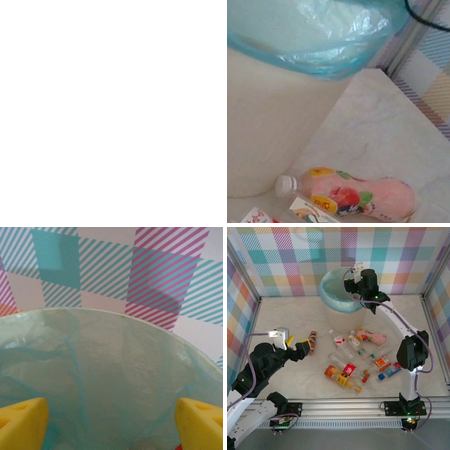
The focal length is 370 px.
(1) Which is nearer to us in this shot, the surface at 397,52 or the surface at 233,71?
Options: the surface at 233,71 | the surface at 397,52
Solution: the surface at 233,71
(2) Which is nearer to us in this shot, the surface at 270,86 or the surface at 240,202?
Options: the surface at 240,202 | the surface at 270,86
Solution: the surface at 270,86
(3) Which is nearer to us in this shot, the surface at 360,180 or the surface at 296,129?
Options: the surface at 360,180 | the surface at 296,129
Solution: the surface at 296,129
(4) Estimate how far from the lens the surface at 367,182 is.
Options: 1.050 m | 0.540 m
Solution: 0.540 m
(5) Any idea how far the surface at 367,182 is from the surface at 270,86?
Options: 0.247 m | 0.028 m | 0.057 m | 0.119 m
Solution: 0.247 m
